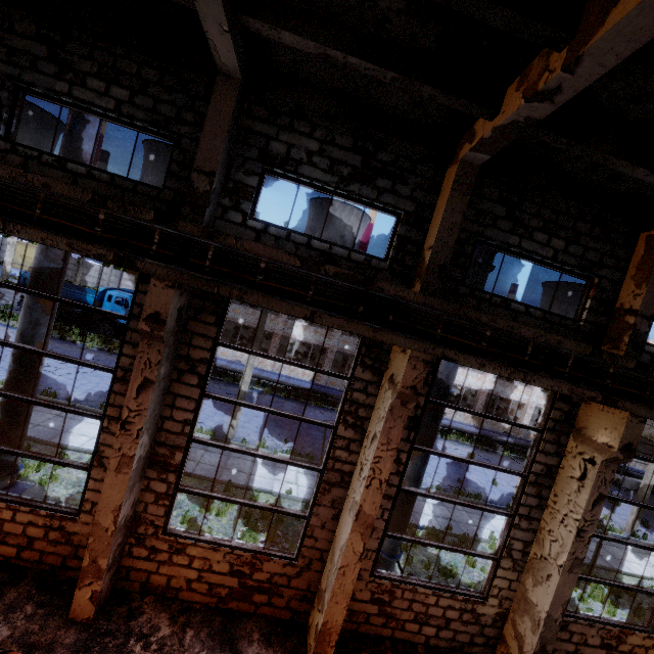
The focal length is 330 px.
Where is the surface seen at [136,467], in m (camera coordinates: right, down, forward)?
(-3.45, 2.55, 5.93)

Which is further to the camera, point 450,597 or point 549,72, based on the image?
point 450,597

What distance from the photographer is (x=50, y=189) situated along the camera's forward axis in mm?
5059

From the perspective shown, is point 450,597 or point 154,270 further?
point 450,597

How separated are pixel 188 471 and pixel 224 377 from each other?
12812 millimetres

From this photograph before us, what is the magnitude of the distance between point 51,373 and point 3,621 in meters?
14.4

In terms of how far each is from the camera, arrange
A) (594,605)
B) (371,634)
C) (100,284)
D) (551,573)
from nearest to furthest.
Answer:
(551,573), (371,634), (594,605), (100,284)

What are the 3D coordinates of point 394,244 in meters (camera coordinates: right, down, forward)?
(1.37, -1.66, 6.59)

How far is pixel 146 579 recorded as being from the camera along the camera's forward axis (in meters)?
6.73

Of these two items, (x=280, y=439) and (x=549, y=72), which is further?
(x=280, y=439)

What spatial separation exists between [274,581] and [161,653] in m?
2.19

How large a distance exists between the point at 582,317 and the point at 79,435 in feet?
53.3

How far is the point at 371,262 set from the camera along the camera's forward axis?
259 inches

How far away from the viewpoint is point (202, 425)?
15883 millimetres

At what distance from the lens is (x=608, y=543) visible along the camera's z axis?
1603 centimetres

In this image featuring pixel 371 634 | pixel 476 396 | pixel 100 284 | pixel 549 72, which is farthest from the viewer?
pixel 100 284

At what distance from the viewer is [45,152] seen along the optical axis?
19.6 ft

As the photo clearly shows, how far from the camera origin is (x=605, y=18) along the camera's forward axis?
324 centimetres

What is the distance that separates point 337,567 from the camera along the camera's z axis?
6281 millimetres

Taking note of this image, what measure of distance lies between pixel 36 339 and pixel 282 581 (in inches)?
295

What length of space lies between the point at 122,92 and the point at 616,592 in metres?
20.8

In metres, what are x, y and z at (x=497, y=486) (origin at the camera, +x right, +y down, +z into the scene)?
(9.82, 9.23, 18.88)

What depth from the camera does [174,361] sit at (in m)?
6.33
